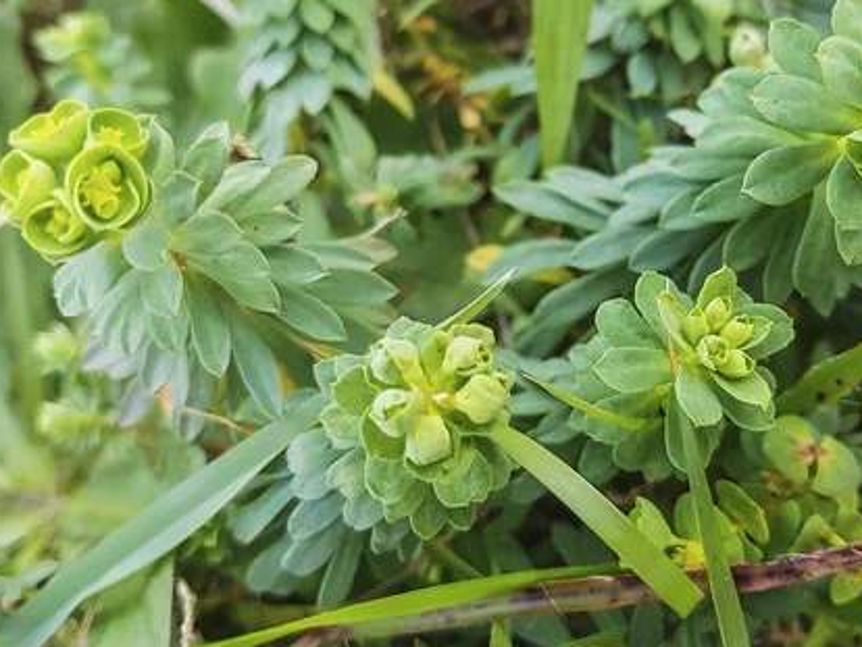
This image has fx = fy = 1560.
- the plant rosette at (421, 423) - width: 0.029 m
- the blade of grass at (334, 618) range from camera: 0.227 m
